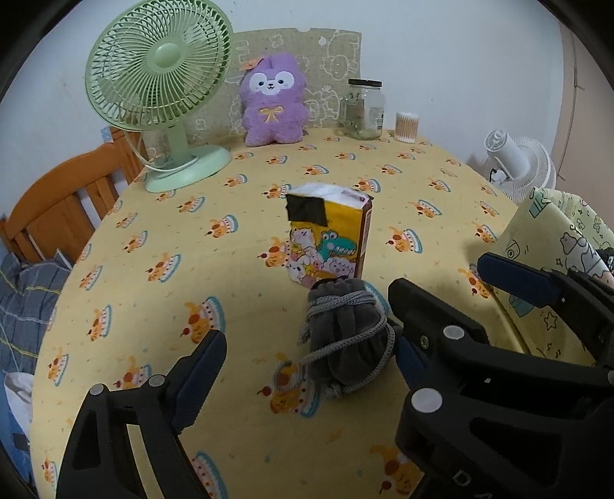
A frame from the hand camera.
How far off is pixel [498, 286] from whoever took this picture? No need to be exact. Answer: 108mm
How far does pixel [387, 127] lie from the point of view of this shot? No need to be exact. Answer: 534mm
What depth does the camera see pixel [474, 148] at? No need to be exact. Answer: 602mm
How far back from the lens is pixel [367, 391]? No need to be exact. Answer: 122mm
